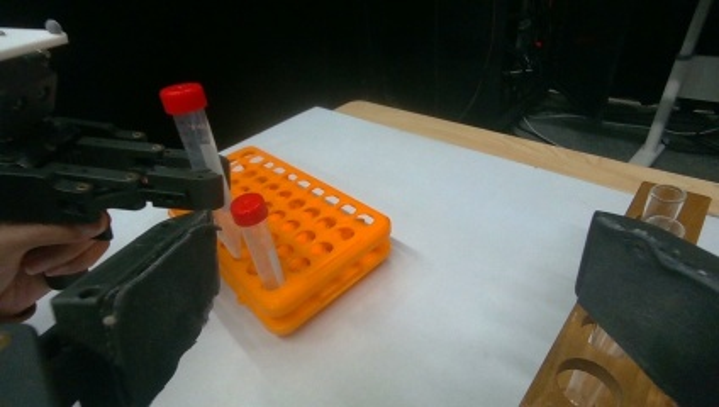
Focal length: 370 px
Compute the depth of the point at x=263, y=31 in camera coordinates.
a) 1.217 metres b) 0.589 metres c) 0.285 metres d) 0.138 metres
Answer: a
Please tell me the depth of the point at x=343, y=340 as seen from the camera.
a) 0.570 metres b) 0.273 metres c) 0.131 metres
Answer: b
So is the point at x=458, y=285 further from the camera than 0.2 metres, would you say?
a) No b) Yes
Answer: b
